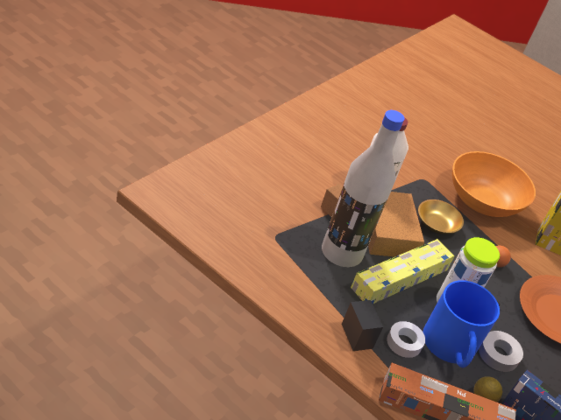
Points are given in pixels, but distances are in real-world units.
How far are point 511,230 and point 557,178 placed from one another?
0.239m

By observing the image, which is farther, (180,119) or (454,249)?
(180,119)

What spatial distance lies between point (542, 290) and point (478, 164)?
1.029 ft

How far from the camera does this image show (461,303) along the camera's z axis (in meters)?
1.322

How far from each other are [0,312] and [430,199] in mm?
1354

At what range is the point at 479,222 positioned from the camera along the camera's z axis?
155.9cm

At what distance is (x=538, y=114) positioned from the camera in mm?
1898

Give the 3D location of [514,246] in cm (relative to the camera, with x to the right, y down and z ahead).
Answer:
(44.4, 6.9, 153.1)

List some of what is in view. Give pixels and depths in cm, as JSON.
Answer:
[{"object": "block", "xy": [362, 325], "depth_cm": 123.0}, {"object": "box", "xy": [397, 227], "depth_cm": 142.7}]

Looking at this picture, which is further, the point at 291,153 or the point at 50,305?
the point at 50,305

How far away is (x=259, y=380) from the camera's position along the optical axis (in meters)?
2.313

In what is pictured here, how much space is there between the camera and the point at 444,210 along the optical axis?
1544 millimetres

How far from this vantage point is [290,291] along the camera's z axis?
1325mm

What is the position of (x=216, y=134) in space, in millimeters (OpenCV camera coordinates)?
(-243, -291, 3088)

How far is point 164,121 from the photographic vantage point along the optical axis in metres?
3.078

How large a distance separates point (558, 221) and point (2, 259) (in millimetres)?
1651

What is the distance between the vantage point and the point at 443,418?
1187mm

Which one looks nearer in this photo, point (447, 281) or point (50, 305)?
point (447, 281)
